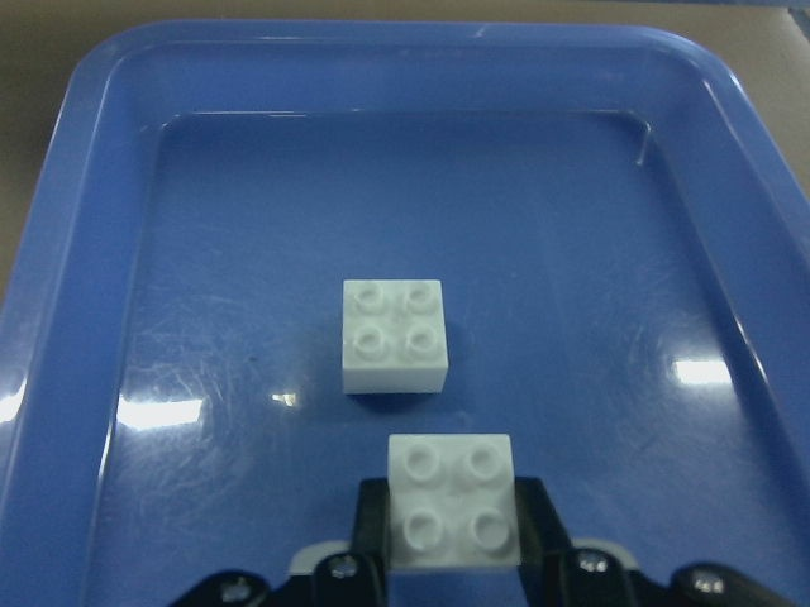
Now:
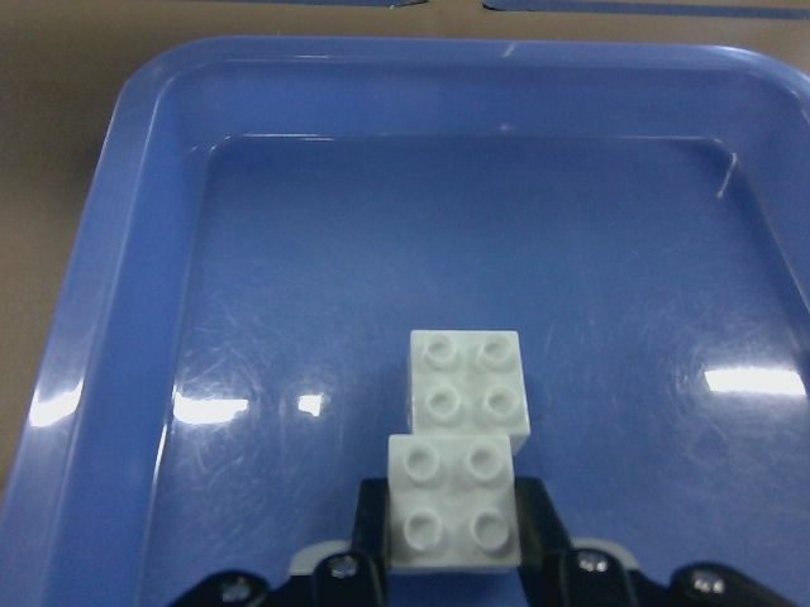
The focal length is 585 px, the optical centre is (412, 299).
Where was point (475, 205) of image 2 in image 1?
[410, 175]
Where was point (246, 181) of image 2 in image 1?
[195, 156]
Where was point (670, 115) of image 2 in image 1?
[590, 90]
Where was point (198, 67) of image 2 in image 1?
[146, 49]
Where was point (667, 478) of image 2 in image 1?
[576, 409]
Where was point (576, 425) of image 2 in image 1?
[497, 366]
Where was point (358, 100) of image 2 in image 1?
[300, 79]
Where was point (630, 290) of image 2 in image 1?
[550, 247]
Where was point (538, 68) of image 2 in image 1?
[465, 47]
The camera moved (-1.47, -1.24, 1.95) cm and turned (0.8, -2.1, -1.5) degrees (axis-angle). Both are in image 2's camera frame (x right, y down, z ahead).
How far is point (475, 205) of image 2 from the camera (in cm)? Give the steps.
Match in image 1: (410, 175)
Lens distortion: small
Without the rotation = (410, 175) rotated by (-0.8, 2.1, 1.5) degrees = (435, 184)
Parallax in x = 435 − 475 = -40 px
Pixels from centre = 435 − 412 = 23 px
Depth = (focal length × move right − pixels from centre × move ahead) / parallax = (585 × (-1.47) − 23 × 1.95) / (-40) = (-859.95 − 44.85) / (-40) = -904.8 / (-40) = 22.6 cm
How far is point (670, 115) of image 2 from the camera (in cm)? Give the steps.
Match in image 1: (590, 90)
Lens distortion: small
Without the rotation = (590, 90) rotated by (-0.8, 2.1, 1.5) degrees = (618, 102)
Parallax in x = 618 − 670 = -52 px
Pixels from centre = 618 − 412 = 206 px
Depth = (focal length × move right − pixels from centre × move ahead) / parallax = (585 × (-1.47) − 206 × 1.95) / (-52) = (-859.95 − 401.7) / (-52) = -1261.65 / (-52) = 24.3 cm
